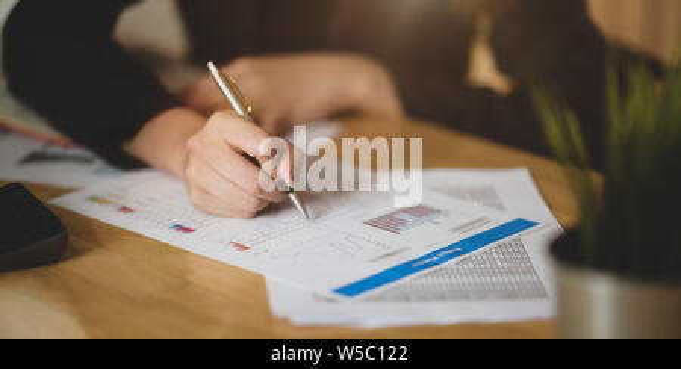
Q1. Please give distance of the stack of papers at pixel 462,279 from the silver pen at pixel 248,117.
1) 34.3 cm
2) 21.1 cm
A1. 2

Q2. The pen clip at pixel 238,93, length end to end?
1) 1.1 cm
2) 2.1 cm
3) 3.7 cm
4) 6.8 cm
A2. 3

Q3. Please work out how wide the pen clip at pixel 238,93 is. In cm, please.
A3. 0.4 cm

Q4. I need the length of the silver pen at pixel 248,117.
1) 13.7 cm
2) 6.4 cm
A4. 1

Q5. I need the length of the white paper document at pixel 298,244.
1) 34.5 cm
2) 59.0 cm
3) 20.2 cm
A5. 1

